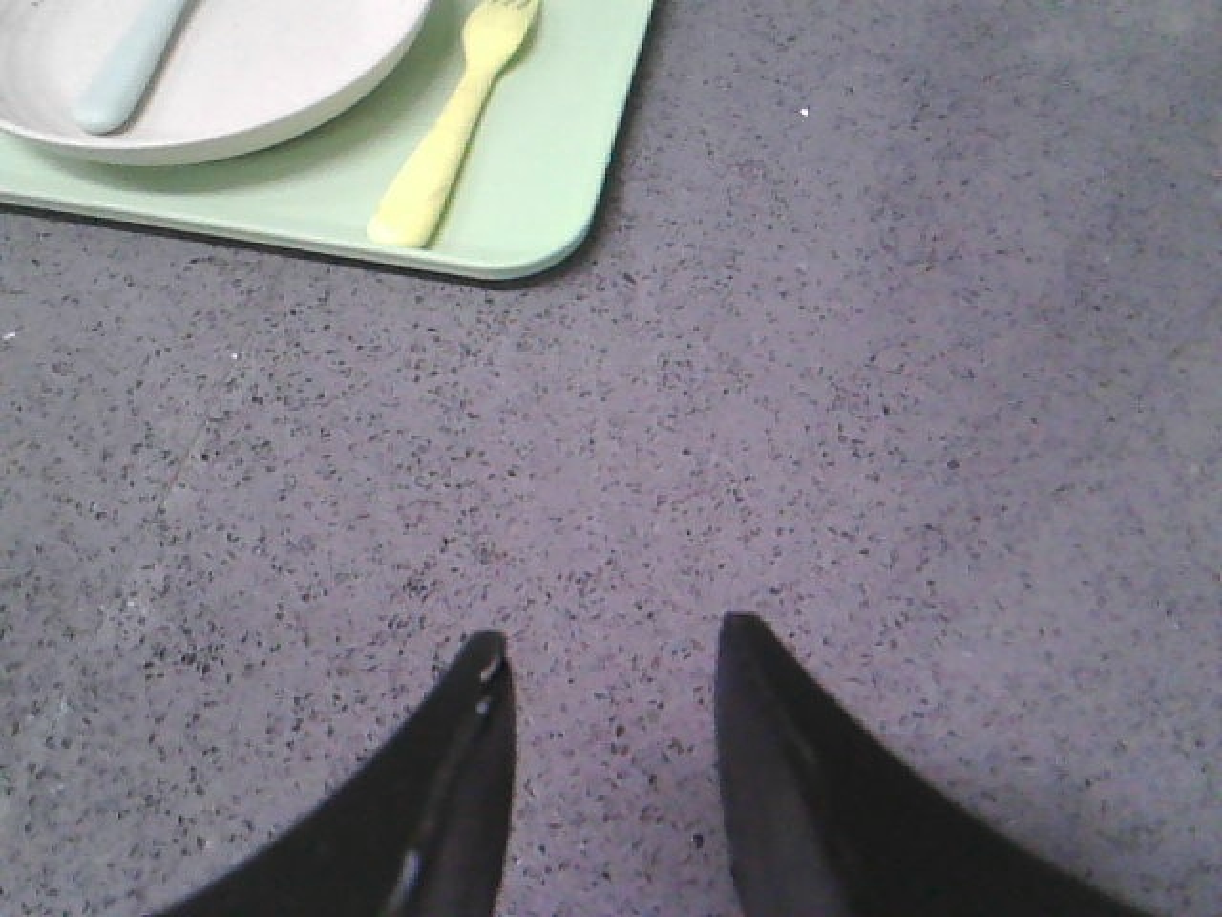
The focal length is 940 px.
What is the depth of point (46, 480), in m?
0.29
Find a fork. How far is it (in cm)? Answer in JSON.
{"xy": [401, 205], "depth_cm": 34.3}
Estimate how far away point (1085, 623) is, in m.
0.27
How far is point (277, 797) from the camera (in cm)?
24.0
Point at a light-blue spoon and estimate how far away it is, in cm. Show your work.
Pixel: (117, 90)
Edges: (114, 47), (153, 75)
Span in pixels = √((153 - 114)² + (75 - 47)²) = 48 px
Actual span ≈ 2.0 cm
Distance = focal length × actual span / span in pixels = 940 × 2.0 / 48 = 39.2 cm
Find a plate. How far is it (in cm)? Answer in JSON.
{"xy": [256, 71], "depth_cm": 38.6}
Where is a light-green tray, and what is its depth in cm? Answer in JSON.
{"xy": [308, 191], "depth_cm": 35.0}
